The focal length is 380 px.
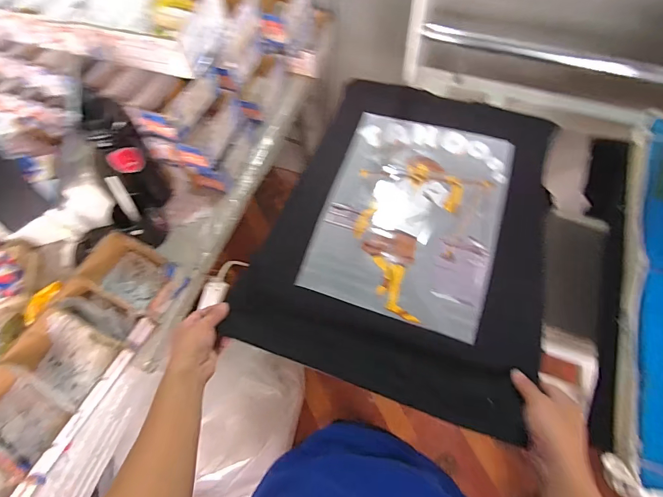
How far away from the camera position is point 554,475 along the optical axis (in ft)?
1.385

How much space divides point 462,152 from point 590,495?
0.538 metres

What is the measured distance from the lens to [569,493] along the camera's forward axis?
40.7cm

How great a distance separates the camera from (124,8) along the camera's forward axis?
658 millimetres

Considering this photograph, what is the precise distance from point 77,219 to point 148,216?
15.5cm

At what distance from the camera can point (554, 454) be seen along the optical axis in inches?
16.85

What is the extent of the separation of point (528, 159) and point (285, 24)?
66.0cm

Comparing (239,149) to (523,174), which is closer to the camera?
(523,174)

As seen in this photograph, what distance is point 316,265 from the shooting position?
2.091 feet

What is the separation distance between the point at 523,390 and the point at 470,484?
988 mm

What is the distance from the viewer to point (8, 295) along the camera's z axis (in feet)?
2.501

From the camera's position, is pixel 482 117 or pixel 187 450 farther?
pixel 482 117

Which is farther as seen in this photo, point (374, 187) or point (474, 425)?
point (374, 187)

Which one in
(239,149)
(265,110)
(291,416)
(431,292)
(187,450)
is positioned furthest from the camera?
(291,416)

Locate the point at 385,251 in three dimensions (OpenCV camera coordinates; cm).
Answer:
(9.1, 0.4, 64.1)

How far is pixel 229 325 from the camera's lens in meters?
0.624

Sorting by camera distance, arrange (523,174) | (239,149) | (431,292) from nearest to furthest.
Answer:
1. (431,292)
2. (523,174)
3. (239,149)

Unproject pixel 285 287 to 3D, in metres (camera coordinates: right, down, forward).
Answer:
(-0.079, 0.068, 0.666)

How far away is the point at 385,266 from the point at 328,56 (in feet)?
2.262

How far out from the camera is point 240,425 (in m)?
0.938

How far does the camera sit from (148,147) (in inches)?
30.10

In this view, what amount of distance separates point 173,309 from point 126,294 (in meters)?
0.104

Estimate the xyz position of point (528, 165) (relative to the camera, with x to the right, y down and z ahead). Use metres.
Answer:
(0.357, -0.150, 0.690)
